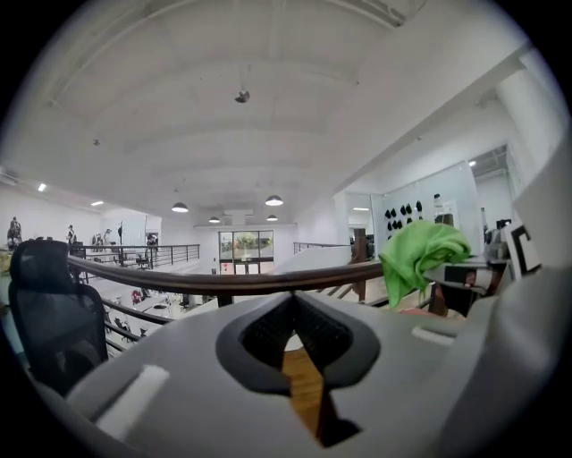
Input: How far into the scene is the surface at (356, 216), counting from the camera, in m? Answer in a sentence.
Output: The surface at (356, 216) lies at roughly 3.58 m from the camera.
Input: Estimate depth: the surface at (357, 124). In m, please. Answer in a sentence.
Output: Relative to the camera, the surface at (357, 124) sits at a depth of 1.67 m.
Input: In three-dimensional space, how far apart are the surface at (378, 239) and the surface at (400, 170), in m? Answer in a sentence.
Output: The 3D distance between the surface at (378, 239) and the surface at (400, 170) comes to 2.02 m.
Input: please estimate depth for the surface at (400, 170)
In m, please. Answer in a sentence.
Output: The camera's distance to the surface at (400, 170) comes out to 2.79 m.
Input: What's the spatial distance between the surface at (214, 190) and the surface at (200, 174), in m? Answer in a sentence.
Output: Measured in 3D, the distance from the surface at (214, 190) to the surface at (200, 174) is 0.94 m.
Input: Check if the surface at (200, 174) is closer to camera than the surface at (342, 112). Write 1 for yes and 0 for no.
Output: 0
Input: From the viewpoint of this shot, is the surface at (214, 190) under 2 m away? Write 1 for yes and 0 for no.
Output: 0
